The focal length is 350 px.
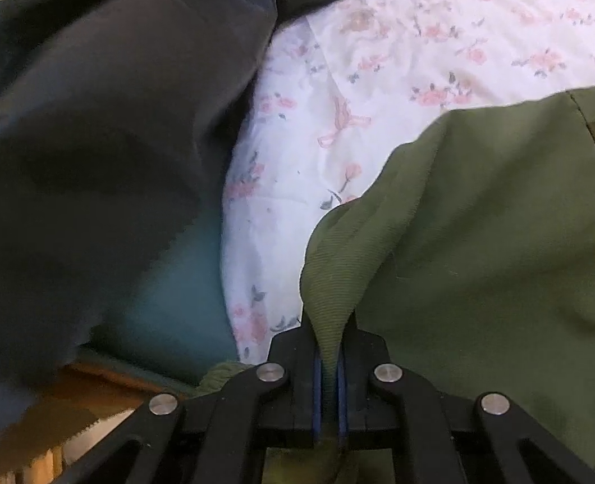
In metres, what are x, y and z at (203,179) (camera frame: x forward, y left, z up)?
(0.225, 0.064, 0.041)

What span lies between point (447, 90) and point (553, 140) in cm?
13.2

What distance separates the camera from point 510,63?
22.9 centimetres

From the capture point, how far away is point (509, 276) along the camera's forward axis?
0.397ft

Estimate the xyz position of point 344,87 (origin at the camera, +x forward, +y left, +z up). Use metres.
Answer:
(0.302, -0.043, 0.146)

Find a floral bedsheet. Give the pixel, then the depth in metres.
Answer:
(435, 25), 0.305 metres

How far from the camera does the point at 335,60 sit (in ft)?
1.119

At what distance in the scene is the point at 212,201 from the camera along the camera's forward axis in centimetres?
23.7

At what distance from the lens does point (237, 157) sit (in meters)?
0.273

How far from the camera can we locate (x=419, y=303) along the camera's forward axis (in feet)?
0.406

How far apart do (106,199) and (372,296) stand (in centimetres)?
12.0

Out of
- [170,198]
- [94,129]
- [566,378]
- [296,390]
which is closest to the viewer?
[296,390]

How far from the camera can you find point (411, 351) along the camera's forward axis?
122mm

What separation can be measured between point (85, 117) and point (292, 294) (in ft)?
0.488

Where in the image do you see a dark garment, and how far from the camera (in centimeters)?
[71,137], 12.2 centimeters

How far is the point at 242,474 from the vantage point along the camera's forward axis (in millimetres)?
50

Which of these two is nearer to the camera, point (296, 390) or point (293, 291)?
point (296, 390)

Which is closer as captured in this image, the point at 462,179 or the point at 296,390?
the point at 296,390

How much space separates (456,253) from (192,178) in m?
0.157
